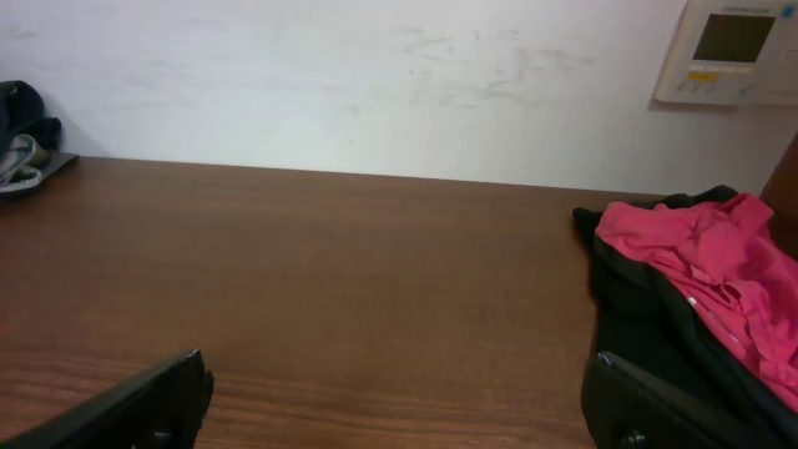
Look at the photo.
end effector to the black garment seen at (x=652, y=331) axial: 21 cm
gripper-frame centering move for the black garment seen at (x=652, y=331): right 22 cm; down 16 cm
